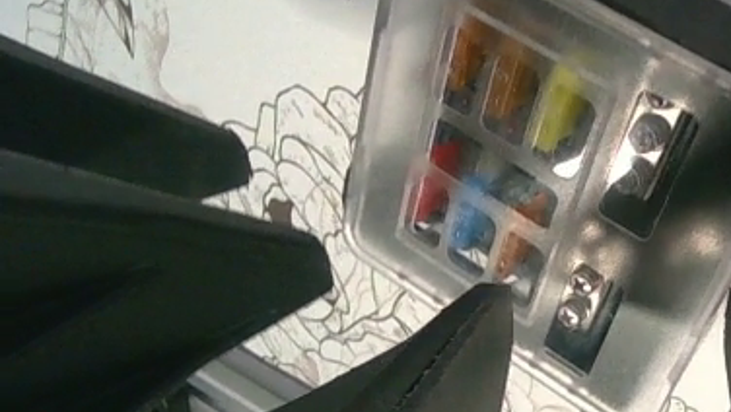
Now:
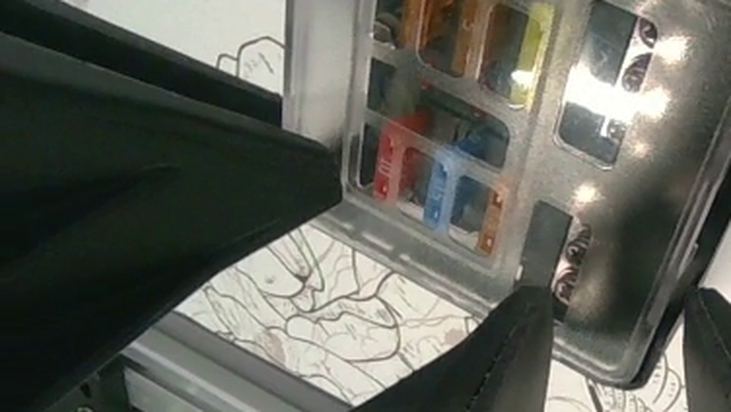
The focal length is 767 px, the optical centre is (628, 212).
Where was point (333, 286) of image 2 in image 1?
[357, 308]
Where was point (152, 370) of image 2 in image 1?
[212, 397]
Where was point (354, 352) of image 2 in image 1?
hidden
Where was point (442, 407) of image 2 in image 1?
on the gripper
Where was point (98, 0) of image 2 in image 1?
[167, 64]
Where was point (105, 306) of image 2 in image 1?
moved
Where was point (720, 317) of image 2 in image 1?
on the gripper
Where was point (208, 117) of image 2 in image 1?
moved
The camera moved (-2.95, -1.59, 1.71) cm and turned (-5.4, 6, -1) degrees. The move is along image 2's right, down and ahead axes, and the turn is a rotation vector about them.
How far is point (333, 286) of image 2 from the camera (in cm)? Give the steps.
Match in image 1: (357, 308)
Lens distortion: small
With the camera's turn undone = (357, 308) rotated by (5.4, -6, 1) degrees = (264, 232)
Shift in x = 264 − 333 = -69 px
Pixels from centre = 264 − 628 = -364 px
Depth = (focal length × move right − pixels from centre × move ahead) ÷ shift = (767 × (-2.95) − (-364) × 1.71) ÷ (-69) = (-2262.65 − (-622.44)) ÷ (-69) = -1640.21 ÷ (-69) = 23.8 cm
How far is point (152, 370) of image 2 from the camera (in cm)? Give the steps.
Match in image 1: (212, 397)
Lens distortion: small
With the camera's turn undone = (212, 397) rotated by (5.4, -6, 1) degrees = (108, 323)
Shift in y = 323 − 370 = -47 px
Pixels from centre = 323 − 212 = 111 px
Depth = (focal length × move down − pixels from centre × move ahead) ÷ shift = (767 × (-1.59) − 111 × 1.71) ÷ (-47) = (-1219.53 − 189.81) ÷ (-47) = -1409.34 ÷ (-47) = 30.0 cm
